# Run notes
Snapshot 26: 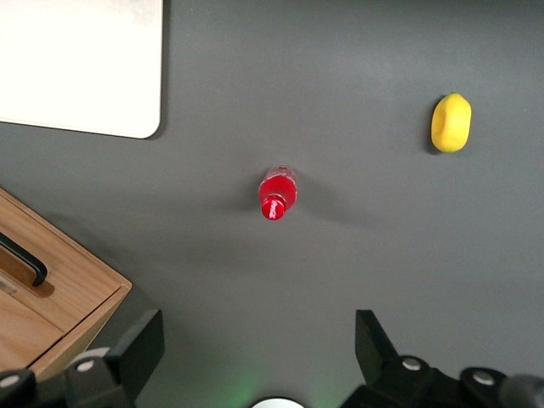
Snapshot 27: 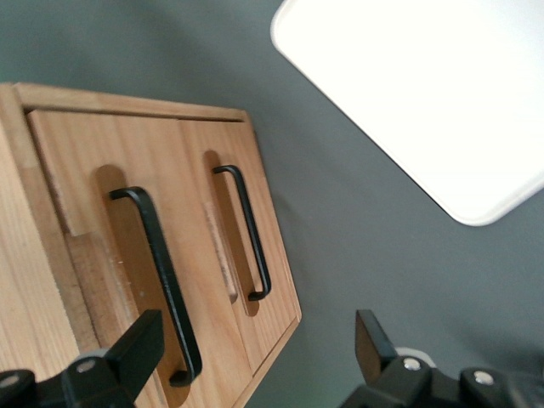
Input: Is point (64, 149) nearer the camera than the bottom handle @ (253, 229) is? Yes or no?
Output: Yes.
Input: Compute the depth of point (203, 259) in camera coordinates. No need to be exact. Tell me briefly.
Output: The depth at point (203, 259) is 14 inches.
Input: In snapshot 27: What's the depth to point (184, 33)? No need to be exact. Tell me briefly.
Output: The camera is separated from point (184, 33) by 20 inches.
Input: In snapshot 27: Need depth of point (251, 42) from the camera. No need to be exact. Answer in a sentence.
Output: From where the picture was taken, point (251, 42) is about 19 inches away.
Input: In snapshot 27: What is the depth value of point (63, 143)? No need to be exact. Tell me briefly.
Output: Measured from the camera, point (63, 143) is 9 inches away.
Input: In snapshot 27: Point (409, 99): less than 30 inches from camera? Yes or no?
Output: Yes.
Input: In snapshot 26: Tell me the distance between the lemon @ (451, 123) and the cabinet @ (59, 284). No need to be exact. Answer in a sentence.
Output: The estimated distance from the cabinet @ (59, 284) to the lemon @ (451, 123) is 25 inches.
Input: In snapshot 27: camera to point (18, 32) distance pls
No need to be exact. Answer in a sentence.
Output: The distance between the camera and point (18, 32) comes out to 26 inches.
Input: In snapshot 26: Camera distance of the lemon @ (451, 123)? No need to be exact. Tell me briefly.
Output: The lemon @ (451, 123) lies at roughly 18 inches from the camera.
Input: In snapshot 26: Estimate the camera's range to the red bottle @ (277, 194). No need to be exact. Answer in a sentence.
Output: The z-distance from the camera to the red bottle @ (277, 194) is 15 inches.
